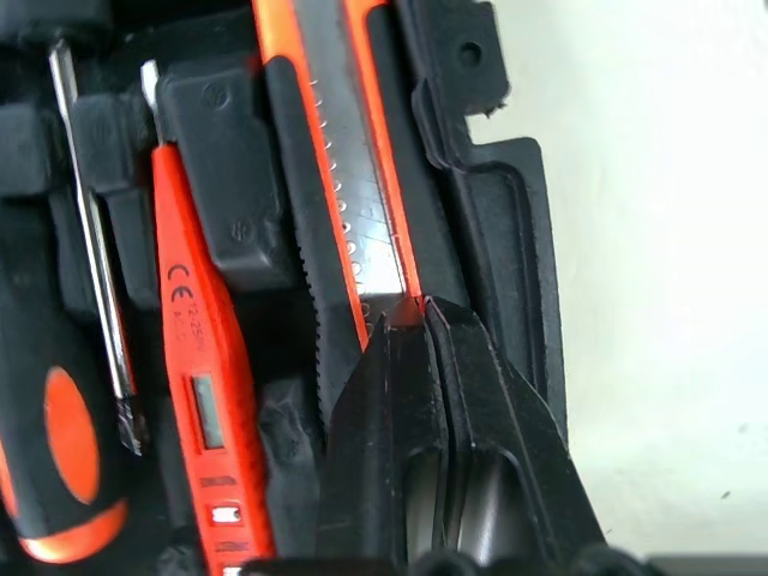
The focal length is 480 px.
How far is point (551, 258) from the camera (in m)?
0.098
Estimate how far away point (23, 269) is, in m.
0.097
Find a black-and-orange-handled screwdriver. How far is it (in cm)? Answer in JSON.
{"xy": [54, 479], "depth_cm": 9.6}
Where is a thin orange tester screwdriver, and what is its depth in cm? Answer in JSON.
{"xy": [198, 384], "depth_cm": 9.6}
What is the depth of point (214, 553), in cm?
9.8
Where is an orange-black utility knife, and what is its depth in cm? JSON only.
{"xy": [348, 204], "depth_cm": 9.8}
